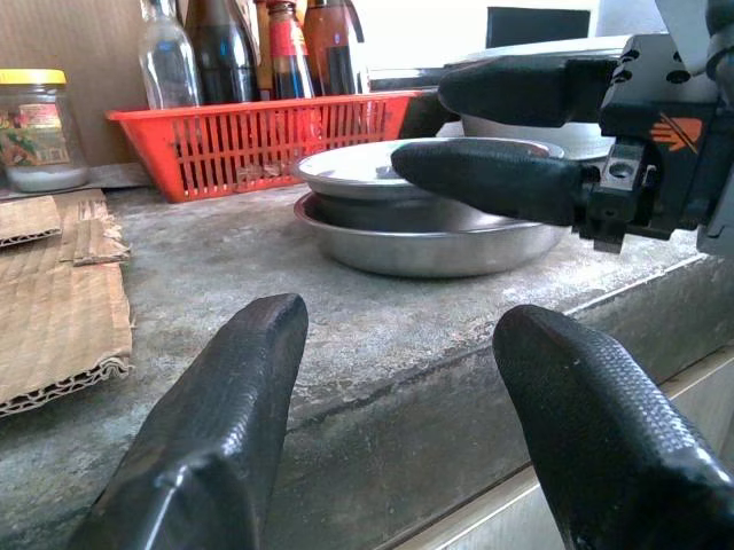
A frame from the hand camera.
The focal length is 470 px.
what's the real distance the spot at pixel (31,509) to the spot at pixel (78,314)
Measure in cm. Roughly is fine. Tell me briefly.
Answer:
Looks like 10 centimeters.
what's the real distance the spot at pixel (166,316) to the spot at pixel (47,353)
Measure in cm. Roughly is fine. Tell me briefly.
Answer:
Looks like 5 centimeters.
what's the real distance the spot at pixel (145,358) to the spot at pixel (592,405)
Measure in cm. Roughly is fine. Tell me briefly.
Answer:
Looks like 16 centimeters.
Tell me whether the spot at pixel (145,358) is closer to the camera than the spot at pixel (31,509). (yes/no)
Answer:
no
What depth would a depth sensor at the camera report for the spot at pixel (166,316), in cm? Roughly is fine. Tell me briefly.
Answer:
That's 21 centimeters.
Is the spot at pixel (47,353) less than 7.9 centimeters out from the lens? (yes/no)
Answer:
no
